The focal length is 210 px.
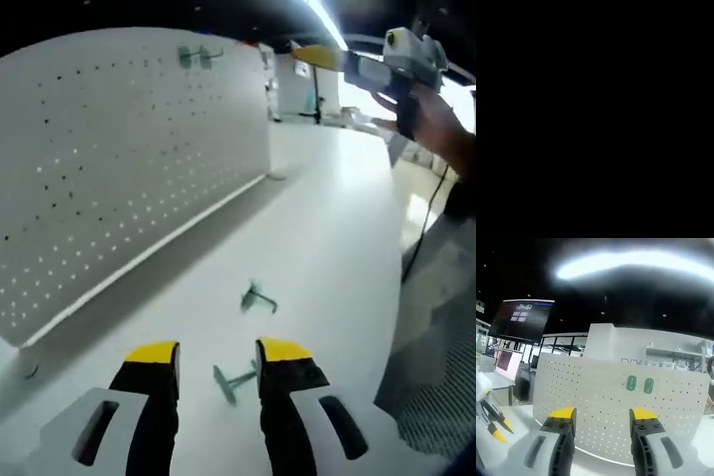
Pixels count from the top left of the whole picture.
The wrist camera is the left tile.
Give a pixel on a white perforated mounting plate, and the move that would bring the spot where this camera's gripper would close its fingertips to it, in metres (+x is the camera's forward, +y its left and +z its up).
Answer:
(82,169), offset (0.076, 0.171, 0.141)

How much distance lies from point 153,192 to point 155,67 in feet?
0.661

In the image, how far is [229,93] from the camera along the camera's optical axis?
0.359 metres

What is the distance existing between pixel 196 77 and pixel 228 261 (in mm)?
319

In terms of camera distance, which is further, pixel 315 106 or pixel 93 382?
pixel 315 106

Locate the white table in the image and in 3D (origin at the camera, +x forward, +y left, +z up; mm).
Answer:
[330,238], at (341, -161, 0)

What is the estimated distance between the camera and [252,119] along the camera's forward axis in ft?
1.473

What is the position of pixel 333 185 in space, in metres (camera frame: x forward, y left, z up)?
(0.518, -0.261, 0.139)

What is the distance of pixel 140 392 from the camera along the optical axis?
56 millimetres

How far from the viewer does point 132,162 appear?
0.837 ft

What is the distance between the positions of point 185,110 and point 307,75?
2137mm

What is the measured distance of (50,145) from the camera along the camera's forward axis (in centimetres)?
15.0

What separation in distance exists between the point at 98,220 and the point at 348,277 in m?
0.356

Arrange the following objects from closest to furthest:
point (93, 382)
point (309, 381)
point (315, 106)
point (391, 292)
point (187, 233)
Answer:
point (309, 381)
point (93, 382)
point (391, 292)
point (187, 233)
point (315, 106)

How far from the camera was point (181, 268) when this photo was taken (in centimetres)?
30.5

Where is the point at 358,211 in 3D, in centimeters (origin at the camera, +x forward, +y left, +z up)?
(40.9, -26.7, 5.8)

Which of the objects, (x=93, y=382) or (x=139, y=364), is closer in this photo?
(x=139, y=364)

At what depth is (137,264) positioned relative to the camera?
0.313m

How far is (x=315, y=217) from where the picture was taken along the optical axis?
396 millimetres
